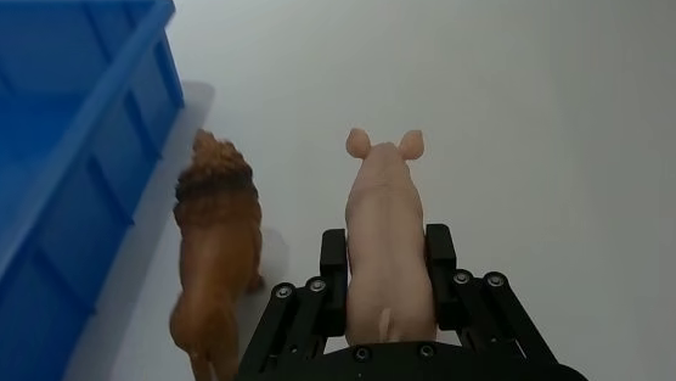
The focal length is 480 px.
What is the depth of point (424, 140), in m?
0.297
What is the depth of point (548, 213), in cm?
25.7
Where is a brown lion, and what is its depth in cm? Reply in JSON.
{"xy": [217, 230], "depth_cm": 18.2}
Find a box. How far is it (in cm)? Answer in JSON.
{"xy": [58, 181], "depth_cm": 17.7}
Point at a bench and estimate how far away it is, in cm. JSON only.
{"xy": [569, 71], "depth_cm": 35.2}
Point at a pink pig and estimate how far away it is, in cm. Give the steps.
Pixel: (386, 181)
Opposite edges: (348, 236), (423, 236)
Apparent size = 423 − 348 = 75 px
Actual size ≈ 2.5 cm
Distance = focal length × actual size ÷ apparent size = 480 × 2.5 ÷ 75 = 16.0 cm
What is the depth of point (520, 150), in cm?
29.2
